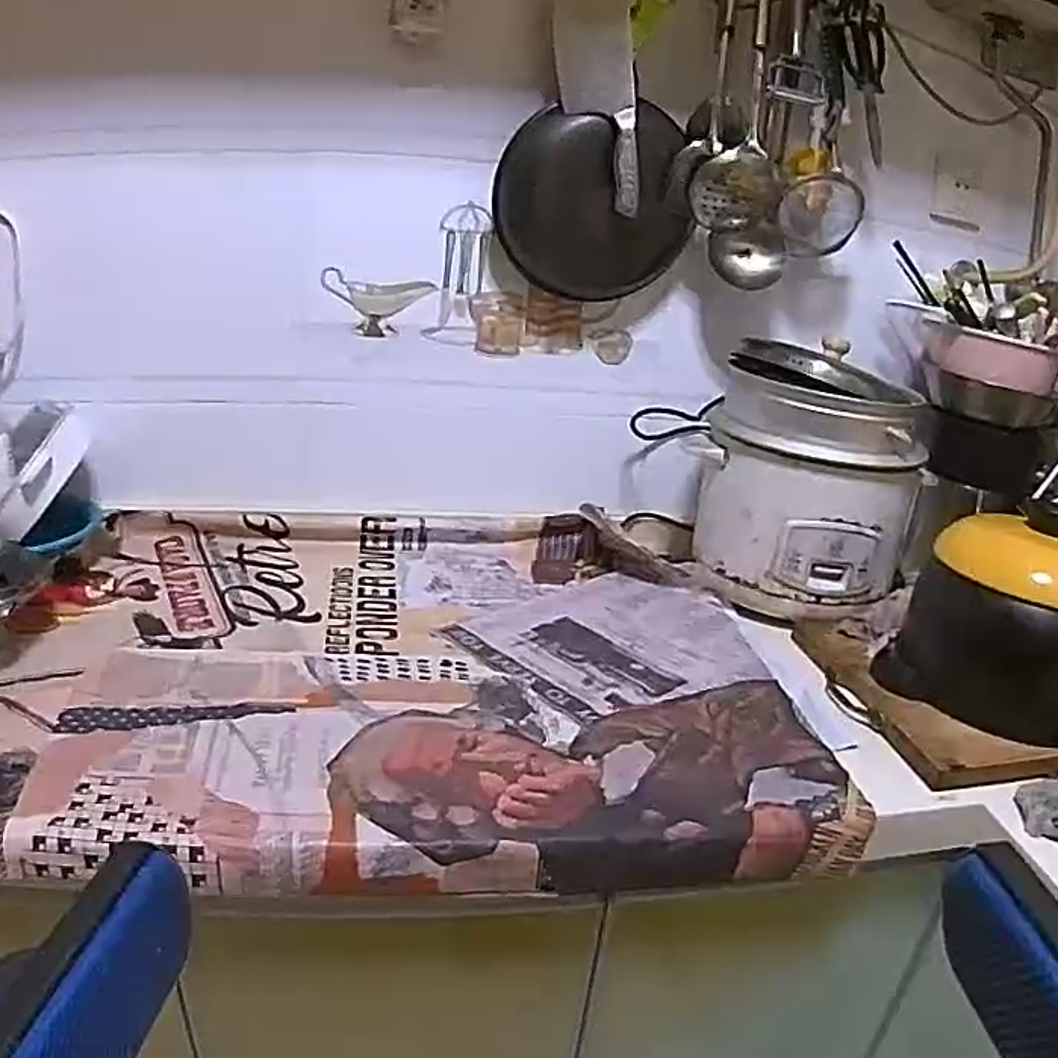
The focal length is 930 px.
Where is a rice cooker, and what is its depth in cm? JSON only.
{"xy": [812, 451], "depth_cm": 89.7}
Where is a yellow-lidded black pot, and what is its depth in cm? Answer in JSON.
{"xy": [1022, 630], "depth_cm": 73.4}
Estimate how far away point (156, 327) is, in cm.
93.7
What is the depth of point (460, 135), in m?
0.923
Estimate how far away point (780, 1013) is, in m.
0.783
